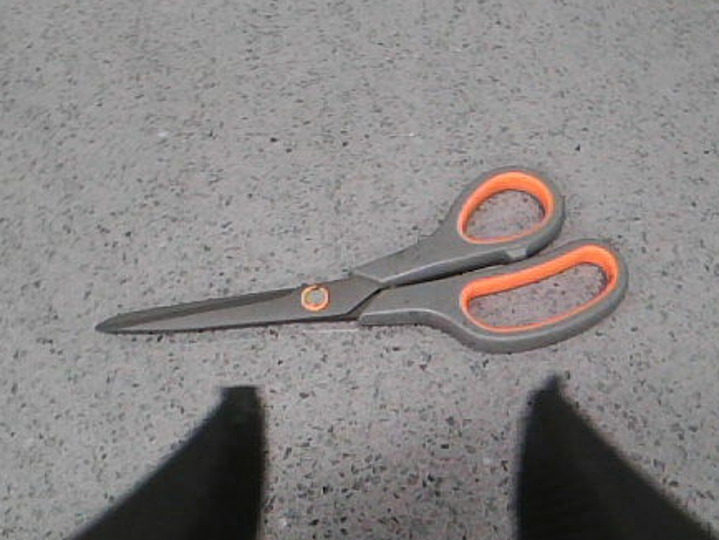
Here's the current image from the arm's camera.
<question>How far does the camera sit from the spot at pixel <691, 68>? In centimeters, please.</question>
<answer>37.5</answer>
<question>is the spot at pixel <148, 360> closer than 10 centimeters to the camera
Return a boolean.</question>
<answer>False</answer>
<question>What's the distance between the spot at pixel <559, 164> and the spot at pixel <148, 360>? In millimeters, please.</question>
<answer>187</answer>
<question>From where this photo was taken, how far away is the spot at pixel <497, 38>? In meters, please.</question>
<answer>0.386</answer>
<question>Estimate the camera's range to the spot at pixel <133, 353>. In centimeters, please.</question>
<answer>31.1</answer>
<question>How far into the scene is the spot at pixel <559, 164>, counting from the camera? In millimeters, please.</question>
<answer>350</answer>
